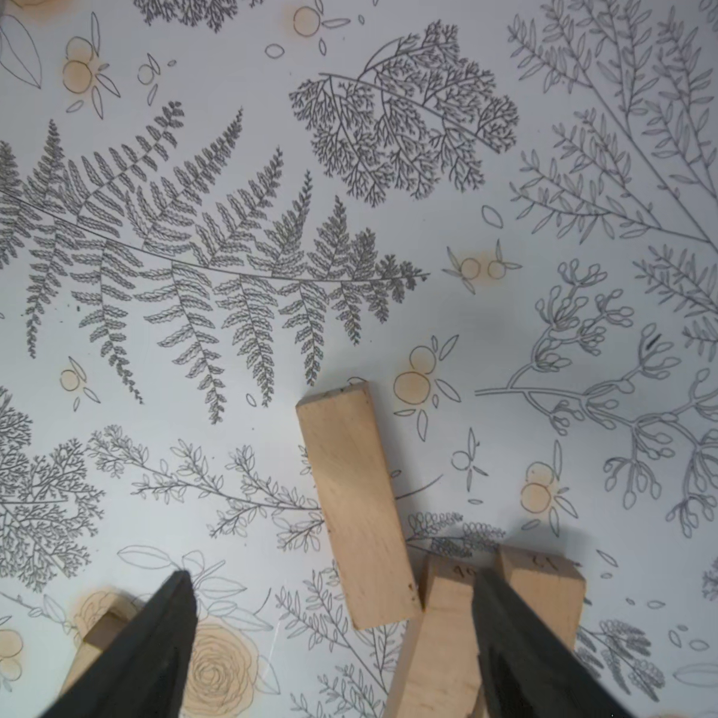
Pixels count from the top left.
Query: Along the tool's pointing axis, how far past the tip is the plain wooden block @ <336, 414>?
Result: 5.1 cm
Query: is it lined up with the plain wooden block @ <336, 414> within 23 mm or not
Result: yes
